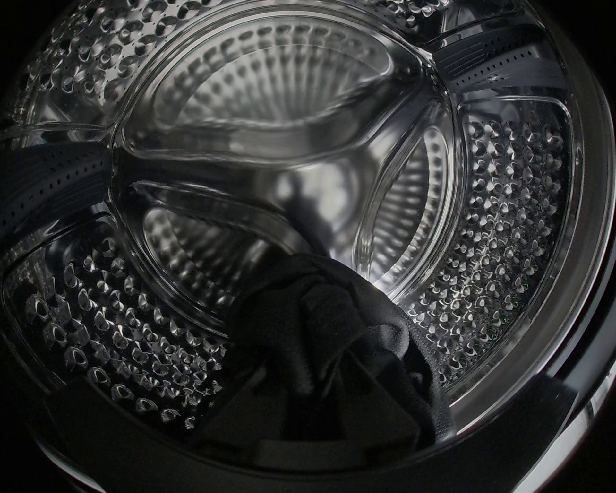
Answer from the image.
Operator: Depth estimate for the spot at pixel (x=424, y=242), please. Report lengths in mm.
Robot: The depth is 268 millimeters.
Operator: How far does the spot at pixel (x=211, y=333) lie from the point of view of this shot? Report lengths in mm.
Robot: The spot at pixel (x=211, y=333) sits about 208 millimeters away.
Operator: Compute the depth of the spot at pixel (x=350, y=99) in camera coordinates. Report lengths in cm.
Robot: I'd estimate 13.2 centimeters.
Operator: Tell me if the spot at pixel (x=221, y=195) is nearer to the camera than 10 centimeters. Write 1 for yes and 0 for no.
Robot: 0
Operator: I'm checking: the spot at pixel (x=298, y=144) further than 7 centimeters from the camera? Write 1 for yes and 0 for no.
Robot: 1
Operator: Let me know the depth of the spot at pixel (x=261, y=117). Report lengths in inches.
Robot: 5.1 inches or so.
